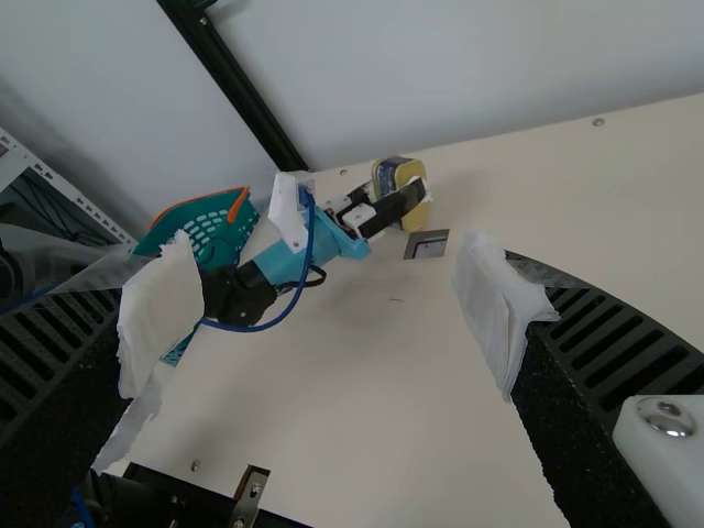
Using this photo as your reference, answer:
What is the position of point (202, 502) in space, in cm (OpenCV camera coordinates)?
(-18.6, 29.6, 53.0)

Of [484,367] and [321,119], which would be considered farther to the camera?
[321,119]

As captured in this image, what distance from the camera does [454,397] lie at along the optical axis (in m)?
0.462

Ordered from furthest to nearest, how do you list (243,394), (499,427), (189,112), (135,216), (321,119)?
(135,216) > (189,112) > (321,119) > (243,394) > (499,427)

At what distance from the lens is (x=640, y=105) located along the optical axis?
624 mm

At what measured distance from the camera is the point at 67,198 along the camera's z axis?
1.177 meters

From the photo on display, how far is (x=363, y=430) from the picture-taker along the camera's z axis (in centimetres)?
48.7

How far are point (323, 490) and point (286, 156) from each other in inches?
25.72

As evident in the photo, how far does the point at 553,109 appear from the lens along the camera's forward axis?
675 mm

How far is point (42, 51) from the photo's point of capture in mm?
948

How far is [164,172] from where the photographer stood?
3.802ft

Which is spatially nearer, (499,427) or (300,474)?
(499,427)

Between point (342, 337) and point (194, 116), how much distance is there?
0.657 meters

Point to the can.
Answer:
(399,183)

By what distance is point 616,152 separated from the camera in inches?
22.11

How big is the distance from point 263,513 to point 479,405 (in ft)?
0.882

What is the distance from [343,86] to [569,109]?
0.375m

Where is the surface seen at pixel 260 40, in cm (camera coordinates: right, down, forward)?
(-16.2, -38.9, 74.8)
